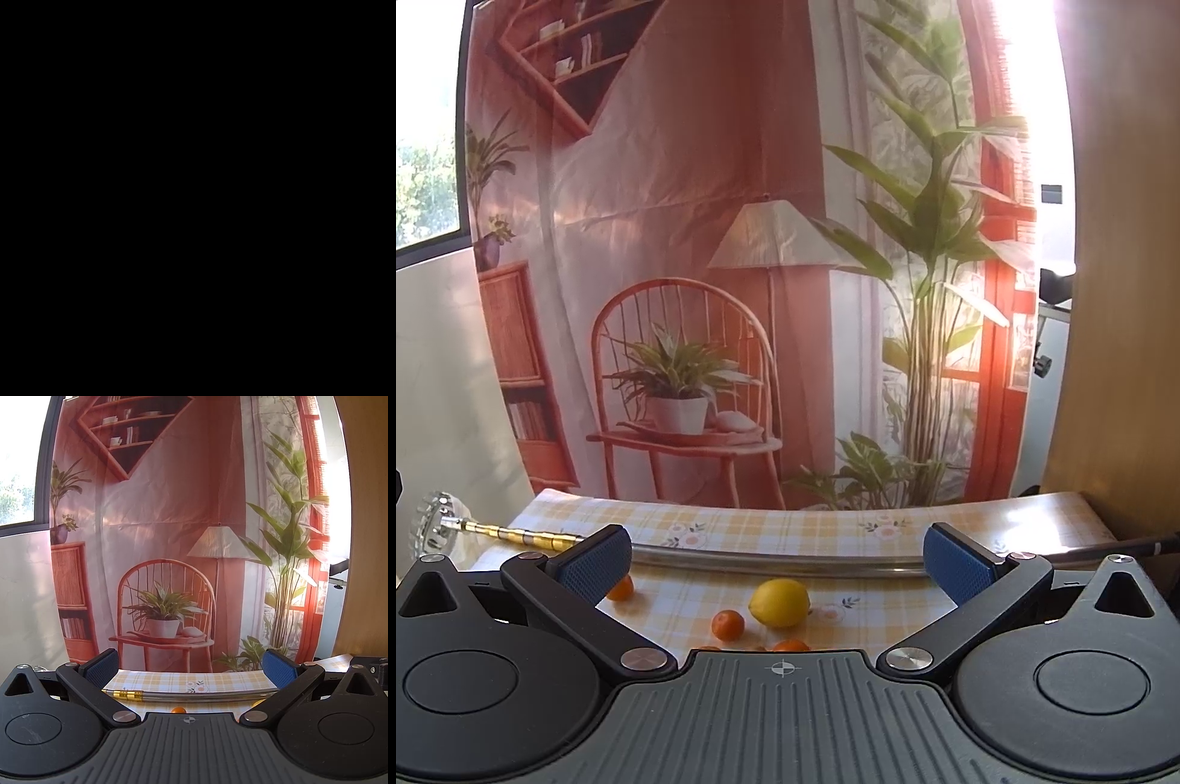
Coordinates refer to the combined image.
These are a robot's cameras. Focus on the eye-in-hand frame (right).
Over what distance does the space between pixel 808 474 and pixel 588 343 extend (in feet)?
1.809

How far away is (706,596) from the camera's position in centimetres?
48.0

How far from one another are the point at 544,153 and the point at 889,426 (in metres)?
0.926

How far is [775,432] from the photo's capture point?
3.009ft

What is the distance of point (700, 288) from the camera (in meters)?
0.822

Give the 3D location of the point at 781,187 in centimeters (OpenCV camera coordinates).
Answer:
(-1.0, -35.7, 72.9)

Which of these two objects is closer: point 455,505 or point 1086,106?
point 1086,106

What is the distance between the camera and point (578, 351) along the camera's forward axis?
91.4 cm

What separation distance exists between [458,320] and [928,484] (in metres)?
1.322

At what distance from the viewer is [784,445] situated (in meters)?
0.927

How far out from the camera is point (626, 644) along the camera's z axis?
0.190 feet

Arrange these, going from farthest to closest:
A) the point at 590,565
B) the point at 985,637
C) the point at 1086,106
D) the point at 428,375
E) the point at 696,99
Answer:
the point at 428,375 → the point at 696,99 → the point at 1086,106 → the point at 590,565 → the point at 985,637

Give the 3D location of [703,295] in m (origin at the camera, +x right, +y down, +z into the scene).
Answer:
(-0.160, -0.182, 0.828)

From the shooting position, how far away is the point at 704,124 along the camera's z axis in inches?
27.76

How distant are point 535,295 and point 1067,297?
1.148 meters

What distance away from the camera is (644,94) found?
0.692 m

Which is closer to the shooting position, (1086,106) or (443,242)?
(1086,106)

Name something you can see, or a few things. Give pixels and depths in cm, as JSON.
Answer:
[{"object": "yellow checked tablecloth", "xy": [738, 525], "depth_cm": 61.4}, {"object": "printed room backdrop", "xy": [708, 272], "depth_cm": 80.8}, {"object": "crystal-like knob", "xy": [437, 531], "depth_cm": 57.1}, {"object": "yellow lemon", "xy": [780, 602], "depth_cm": 41.9}, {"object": "long metal rod", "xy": [775, 562], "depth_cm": 50.3}, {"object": "wooden panel", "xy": [1155, 302], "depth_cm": 45.3}]
